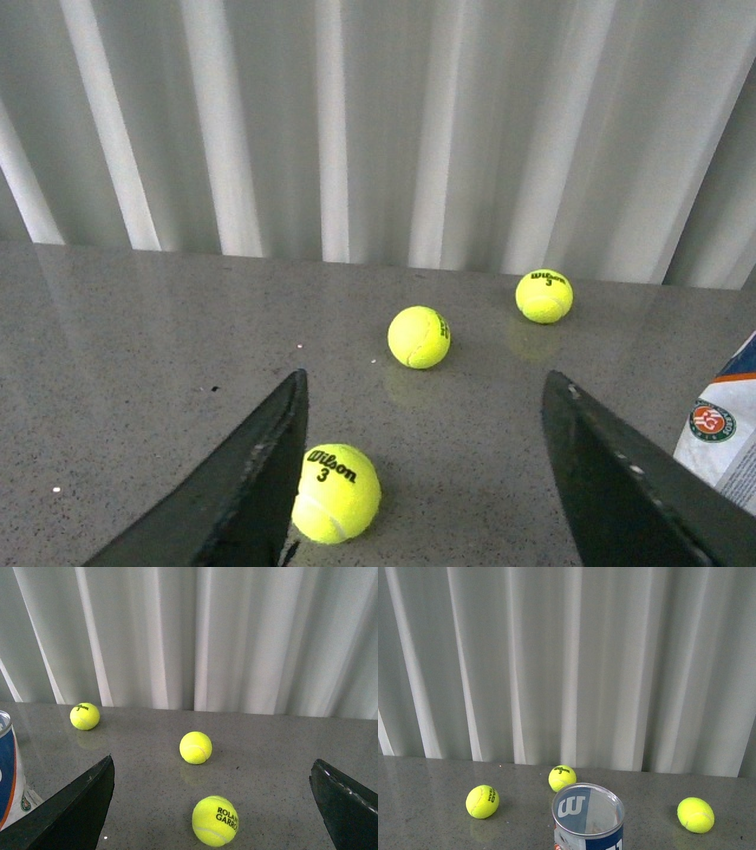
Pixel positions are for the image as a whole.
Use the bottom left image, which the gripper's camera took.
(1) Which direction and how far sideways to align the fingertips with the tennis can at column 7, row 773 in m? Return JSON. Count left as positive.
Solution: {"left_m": 0.177}
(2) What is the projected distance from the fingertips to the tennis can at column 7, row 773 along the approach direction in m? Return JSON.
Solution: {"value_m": 0.083}
